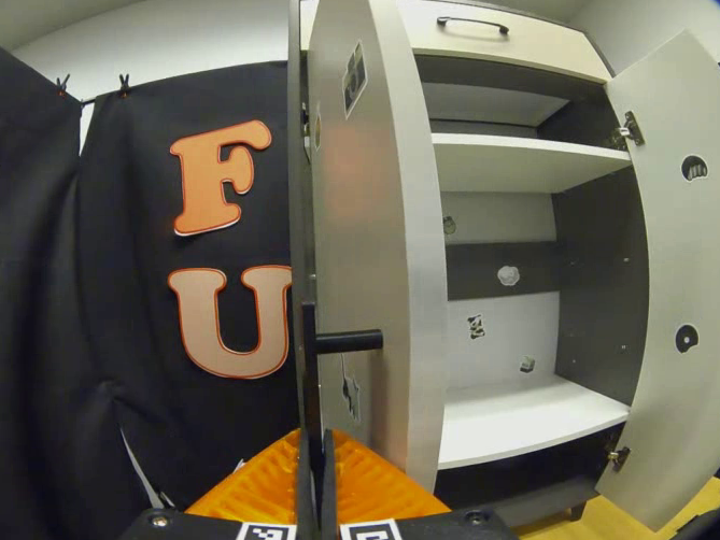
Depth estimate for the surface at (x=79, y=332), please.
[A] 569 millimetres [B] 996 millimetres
A

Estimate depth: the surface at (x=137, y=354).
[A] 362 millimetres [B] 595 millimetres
B

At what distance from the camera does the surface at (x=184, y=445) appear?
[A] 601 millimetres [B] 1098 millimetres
A

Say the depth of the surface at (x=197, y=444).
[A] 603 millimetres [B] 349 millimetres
A

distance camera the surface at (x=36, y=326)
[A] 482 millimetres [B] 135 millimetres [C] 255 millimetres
A

